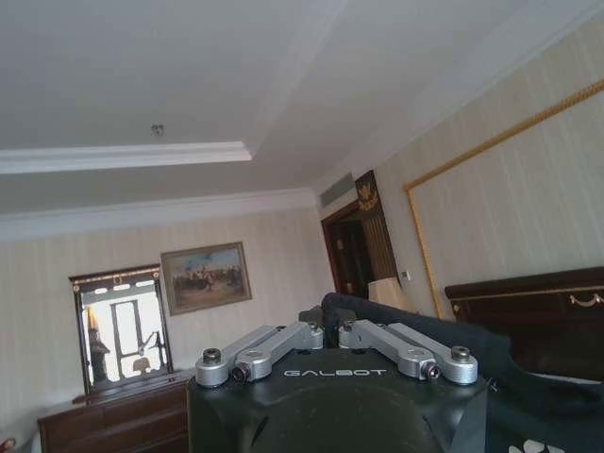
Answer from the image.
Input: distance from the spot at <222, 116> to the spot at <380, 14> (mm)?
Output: Around 1236mm, point to point.
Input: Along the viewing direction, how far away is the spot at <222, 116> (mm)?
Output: It's 2508mm away.
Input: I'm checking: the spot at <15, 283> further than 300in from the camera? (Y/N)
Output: N
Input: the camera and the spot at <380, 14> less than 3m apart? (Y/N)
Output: Y
